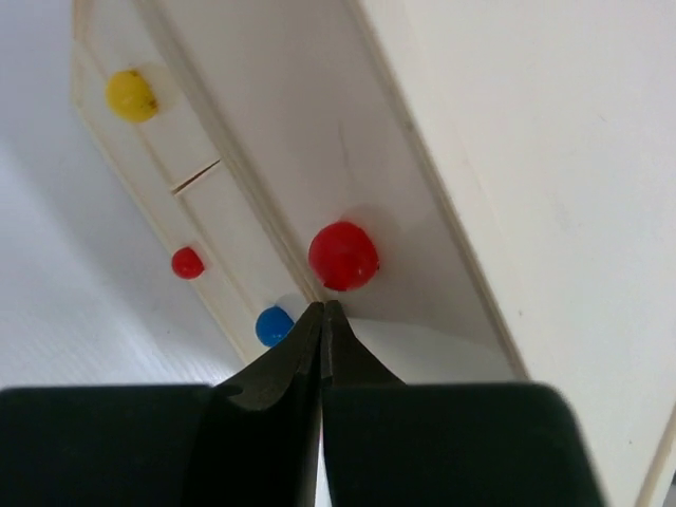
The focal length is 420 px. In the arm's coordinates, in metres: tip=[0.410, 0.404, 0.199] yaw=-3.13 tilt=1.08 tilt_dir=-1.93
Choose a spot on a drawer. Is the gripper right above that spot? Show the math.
Drawer: pixel (111, 36)
Spot straight below the gripper: (325, 310)
Offset right in the image ≈ -0.068 m
Offset up in the image ≈ 0.104 m
Image right, in the arm's axes = (cos(yaw), sin(yaw)) = (cos(-3.13), sin(-3.13)) = (-1.000, -0.012)
Image up, in the arm's axes = (-sin(yaw), cos(yaw)) = (0.012, -1.000)
Move = offset right × image right + offset up × image up = -0.068 × (-1.000, -0.012) + 0.104 × (0.012, -1.000) = (0.069, -0.103) m
Target = tip + move = (0.410, 0.404) + (0.069, -0.103) = (0.479, 0.301) m
Distance to move = √(0.069² + (-0.103)²) = 0.124 m
Lined up (within 0.02 m)? 0.124 ≥ 0.02, so no
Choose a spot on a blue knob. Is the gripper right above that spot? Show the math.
Blue knob: pixel (273, 322)
Spot straight below the gripper: (325, 310)
Offset right in the image ≈ -0.003 m
Offset up in the image ≈ -0.006 m
Image right, in the arm's axes = (cos(yaw), sin(yaw)) = (cos(-3.13), sin(-3.13)) = (-1.000, -0.012)
Image up, in the arm's axes = (-sin(yaw), cos(yaw)) = (0.012, -1.000)
Move = offset right × image right + offset up × image up = -0.003 × (-1.000, -0.012) + (-0.006) × (0.012, -1.000) = (0.003, 0.006) m
Target = tip + move = (0.410, 0.404) + (0.003, 0.006) = (0.413, 0.410) m
Distance to move = √(0.003² + 0.006²) = 0.007 m
Lined up (within 0.02 m)? 0.007 < 0.02, so yes
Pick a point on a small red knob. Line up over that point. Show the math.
Small red knob: pixel (186, 263)
Spot straight below the gripper: (325, 310)
Offset right in the image ≈ -0.021 m
Offset up in the image ≈ 0.023 m
Image right, in the arm's axes = (cos(yaw), sin(yaw)) = (cos(-3.13), sin(-3.13)) = (-1.000, -0.012)
Image up, in the arm's axes = (-sin(yaw), cos(yaw)) = (0.012, -1.000)
Move = offset right × image right + offset up × image up = -0.021 × (-1.000, -0.012) + 0.023 × (0.012, -1.000) = (0.021, -0.023) m
Target = tip + move = (0.410, 0.404) + (0.021, -0.023) = (0.431, 0.381) m
Distance to move = √(0.021² + (-0.023)²) = 0.031 m
Lined up before the move (within 0.02 m)? 0.031 ≥ 0.02, so no
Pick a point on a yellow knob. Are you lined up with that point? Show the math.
Yellow knob: pixel (130, 95)
Spot straight below the gripper: (325, 310)
Offset right in the image ≈ -0.062 m
Offset up in the image ≈ 0.078 m
Image right, in the arm's axes = (cos(yaw), sin(yaw)) = (cos(-3.13), sin(-3.13)) = (-1.000, -0.012)
Image up, in the arm's axes = (-sin(yaw), cos(yaw)) = (0.012, -1.000)
Move = offset right × image right + offset up × image up = -0.062 × (-1.000, -0.012) + 0.078 × (0.012, -1.000) = (0.063, -0.077) m
Target = tip + move = (0.410, 0.404) + (0.063, -0.077) = (0.473, 0.327) m
Distance to move = √(0.063² + (-0.077)²) = 0.099 m
Lined up (within 0.02 m)? 0.099 ≥ 0.02, so no
